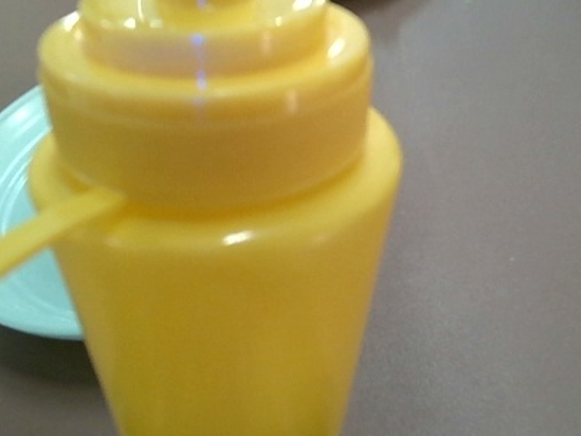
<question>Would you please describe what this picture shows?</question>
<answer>A slightly blurry close-up shows a yellow plastic squeeze bottle with a screw-on cap and an attached strap, with part of a pale aqua dish behind it on a grayish-brown surface.</answer>
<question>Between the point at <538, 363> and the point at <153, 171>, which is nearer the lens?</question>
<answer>The point at <153, 171>, it seems.</answer>
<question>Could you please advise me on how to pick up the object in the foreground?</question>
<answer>Hold it gently around the body and keep it upright, since squeezing it too hard could push out any contents.</answer>
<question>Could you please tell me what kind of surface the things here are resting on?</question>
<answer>They are resting on a plain, smooth, grayish-brown surface that looks like a tabletop.</answer>
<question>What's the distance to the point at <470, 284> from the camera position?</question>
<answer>Estimated at 22.1 cm.</answer>
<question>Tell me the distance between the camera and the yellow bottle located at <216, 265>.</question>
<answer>Somewhere near 7.0 cm.</answer>
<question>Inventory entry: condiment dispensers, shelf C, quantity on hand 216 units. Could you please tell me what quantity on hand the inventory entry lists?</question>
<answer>The entry lists 216 units on hand.</answer>
